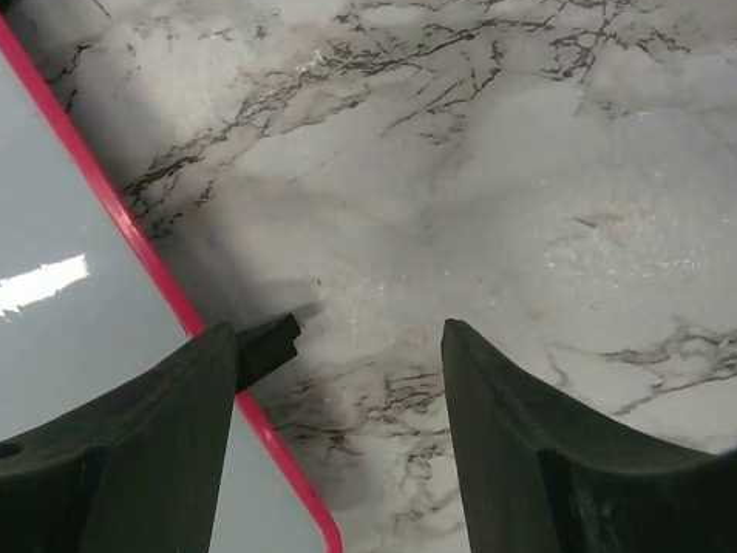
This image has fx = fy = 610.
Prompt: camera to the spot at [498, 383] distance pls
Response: 0.105 m.

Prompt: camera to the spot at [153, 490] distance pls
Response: 0.088 m.

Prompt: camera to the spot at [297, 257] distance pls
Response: 0.219 m.

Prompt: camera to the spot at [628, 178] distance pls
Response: 0.191 m.

